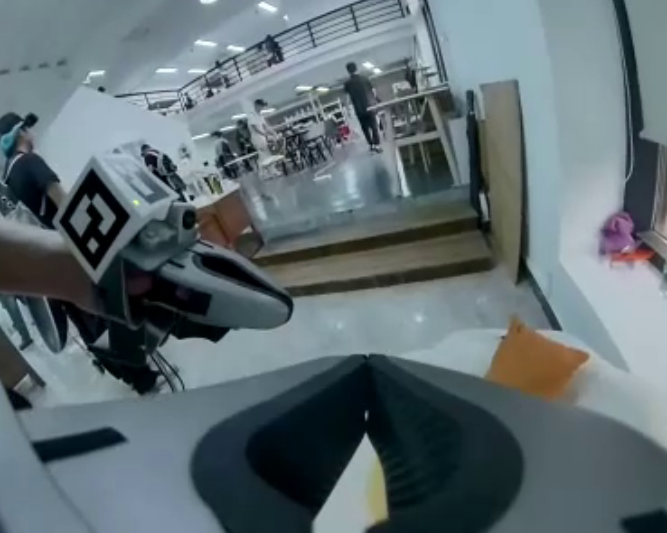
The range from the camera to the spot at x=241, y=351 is 172.5 cm.
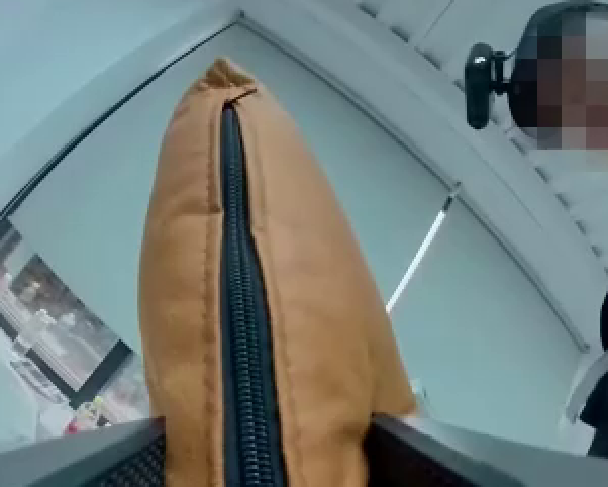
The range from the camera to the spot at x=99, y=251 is 120.8 cm.
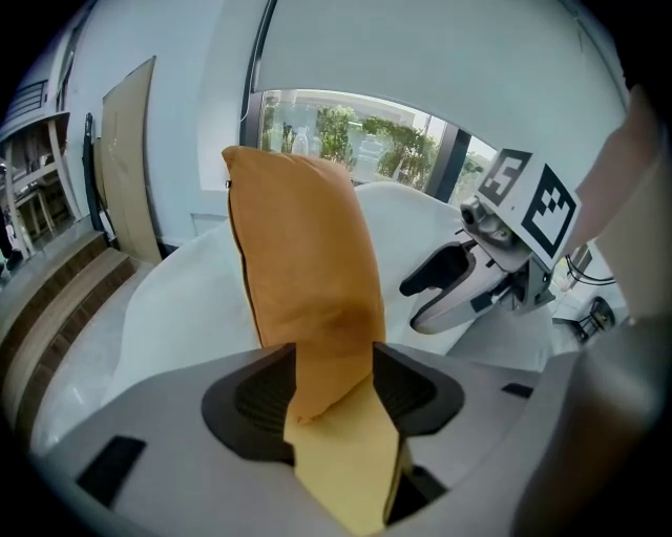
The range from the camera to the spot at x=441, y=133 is 51.8 cm.
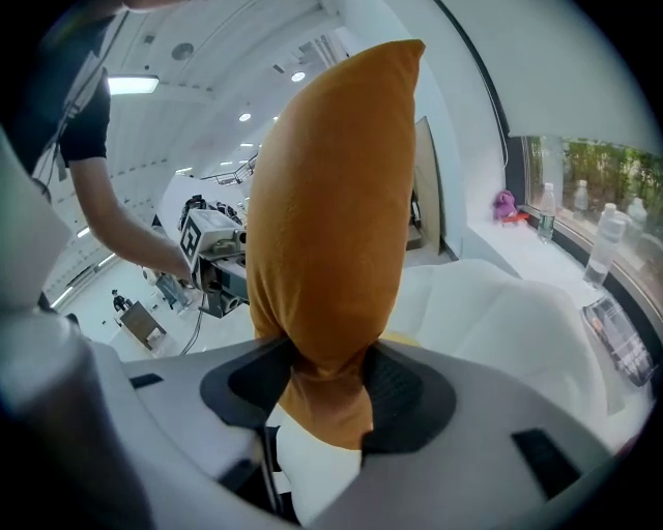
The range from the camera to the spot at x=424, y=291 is 54.0 cm.
